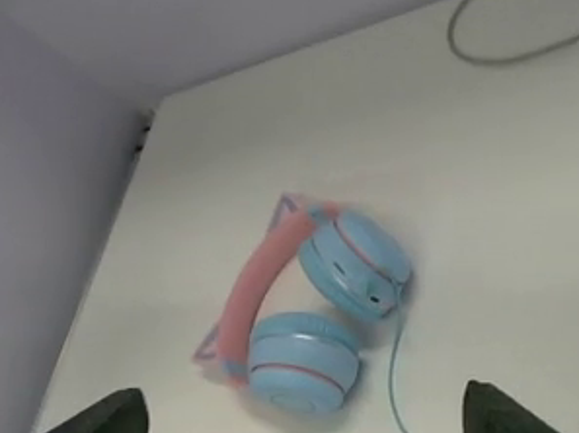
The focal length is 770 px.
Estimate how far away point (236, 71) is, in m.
0.89
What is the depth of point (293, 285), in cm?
66.3
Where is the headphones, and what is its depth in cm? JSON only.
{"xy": [310, 334], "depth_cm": 52.4}
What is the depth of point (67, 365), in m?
0.85
